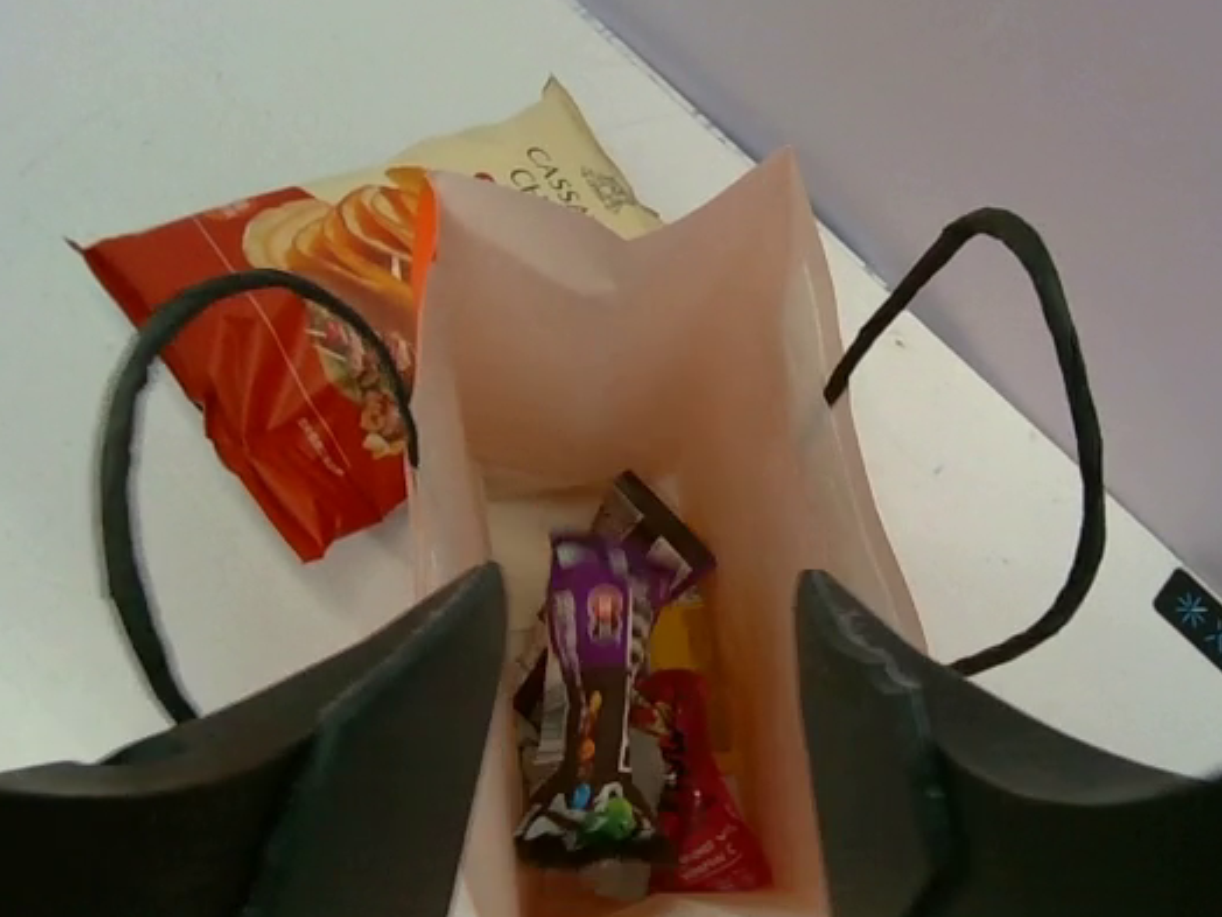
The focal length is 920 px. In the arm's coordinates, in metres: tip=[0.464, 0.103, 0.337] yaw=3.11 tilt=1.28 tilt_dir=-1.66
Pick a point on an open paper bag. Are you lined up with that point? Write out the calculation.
Open paper bag: pixel (619, 360)
Where the gripper would land if lowered vertically: (549, 769)
Error right in the image ≈ 0.005 m
Error up in the image ≈ 0.113 m
Image right, in the arm's axes = (cos(yaw), sin(yaw)) = (cos(3.11), sin(3.11)) = (-1.000, 0.032)
Image up, in the arm's axes = (-sin(yaw), cos(yaw)) = (-0.032, -1.000)
Move = error right × image right + error up × image up = 0.005 × (-1.000, 0.032) + 0.113 × (-0.032, -1.000) = (-0.009, -0.113) m
Goal = tip + move = (0.464, 0.103) + (-0.009, -0.113) = (0.455, -0.010) m
Length of the move = √((-0.009)² + (-0.113)²) = 0.113 m
Lined up (within 0.02 m)? 0.113 ≥ 0.02, so no
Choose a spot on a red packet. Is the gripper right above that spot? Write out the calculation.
Red packet: pixel (700, 815)
Where the gripper would land if lowered vertically: (549, 769)
Error right in the image ≈ 0.065 m
Error up in the image ≈ -0.022 m
Image right, in the arm's axes = (cos(yaw), sin(yaw)) = (cos(3.11), sin(3.11)) = (-1.000, 0.032)
Image up, in the arm's axes = (-sin(yaw), cos(yaw)) = (-0.032, -1.000)
Move = error right × image right + error up × image up = 0.065 × (-1.000, 0.032) + (-0.022) × (-0.032, -1.000) = (-0.064, 0.024) m
Goal = tip + move = (0.464, 0.103) + (-0.064, 0.024) = (0.400, 0.127) m
Length of the move = √((-0.064)² + 0.024²) = 0.068 m
Lined up (within 0.02 m)? 0.068 ≥ 0.02, so no
